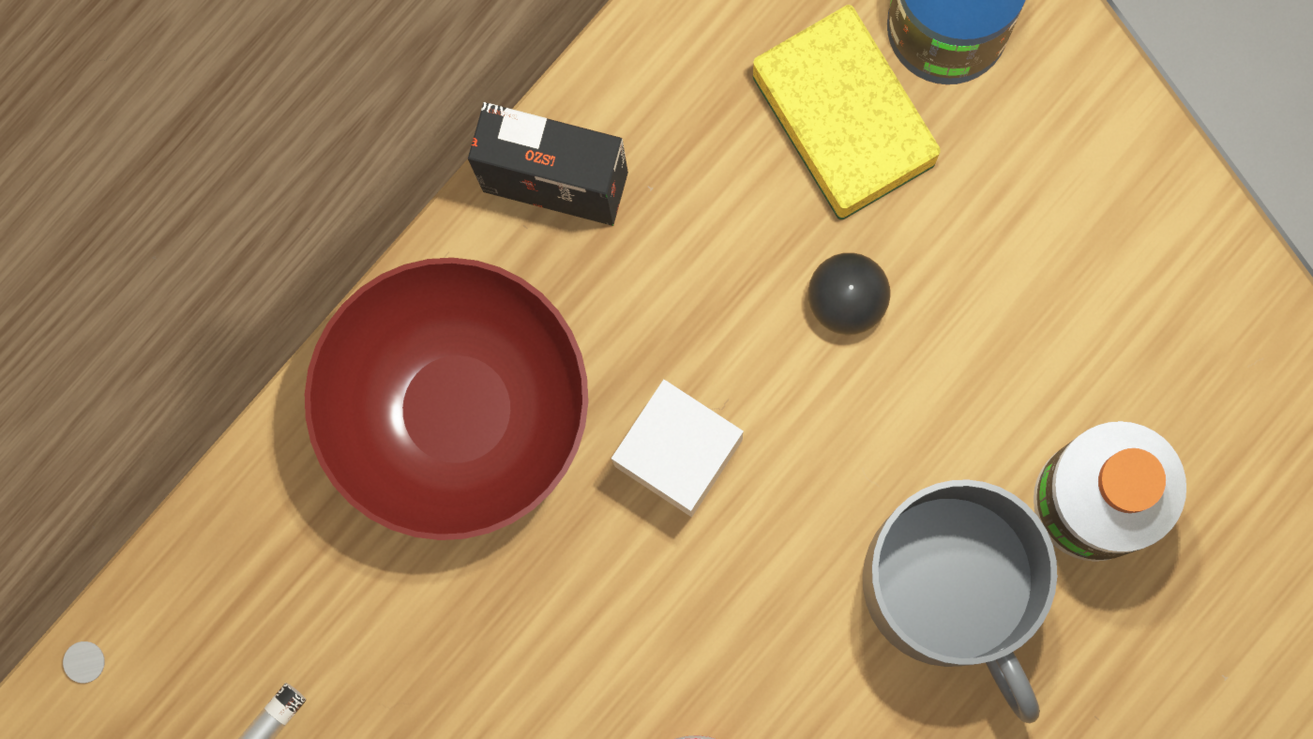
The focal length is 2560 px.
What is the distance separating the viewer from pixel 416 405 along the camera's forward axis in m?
1.345

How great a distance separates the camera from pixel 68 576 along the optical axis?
2.194m

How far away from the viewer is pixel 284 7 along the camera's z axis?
2.253 meters

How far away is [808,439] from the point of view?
52.83 inches

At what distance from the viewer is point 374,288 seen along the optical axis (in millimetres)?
1306

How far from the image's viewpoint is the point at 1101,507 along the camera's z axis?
1226 mm

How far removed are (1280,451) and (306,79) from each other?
1146mm

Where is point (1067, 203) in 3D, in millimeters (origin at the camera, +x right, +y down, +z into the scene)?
(217, -87, 1354)

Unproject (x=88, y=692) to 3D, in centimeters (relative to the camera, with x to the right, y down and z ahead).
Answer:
(-29.5, 16.8, 133.4)

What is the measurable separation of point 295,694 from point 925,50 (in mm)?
462

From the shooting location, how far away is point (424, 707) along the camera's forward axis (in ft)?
4.360

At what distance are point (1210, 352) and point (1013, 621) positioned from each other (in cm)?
17.6

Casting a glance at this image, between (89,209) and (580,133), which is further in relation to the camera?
(89,209)

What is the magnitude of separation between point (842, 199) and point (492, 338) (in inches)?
7.74

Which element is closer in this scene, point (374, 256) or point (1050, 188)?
point (1050, 188)

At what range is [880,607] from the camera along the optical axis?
1245mm
